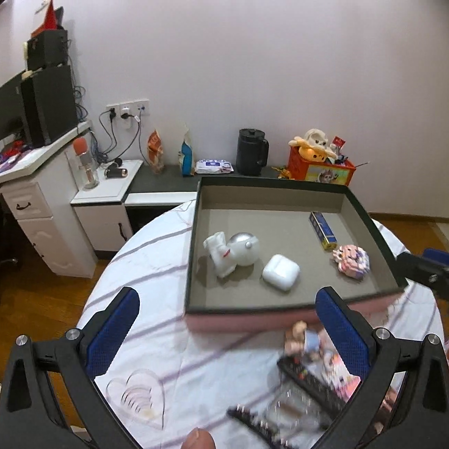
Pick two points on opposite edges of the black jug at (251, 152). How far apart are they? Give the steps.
Actual span ≈ 15.5 cm
Endpoints: (236, 150), (267, 154)
Span in the image = √((267 − 236)² + (154 − 150)²) = 31 px
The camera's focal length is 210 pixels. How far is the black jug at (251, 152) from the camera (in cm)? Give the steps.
Depth = focal length × actual span ÷ span in the image = 210 × 15.5 ÷ 31 = 105.0 cm
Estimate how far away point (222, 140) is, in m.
1.080
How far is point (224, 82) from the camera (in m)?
0.868
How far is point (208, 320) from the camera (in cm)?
19.6
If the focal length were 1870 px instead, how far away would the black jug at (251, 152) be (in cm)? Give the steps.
Depth = focal length × actual span ÷ span in the image = 1870 × 15.5 ÷ 31 = 935.0 cm
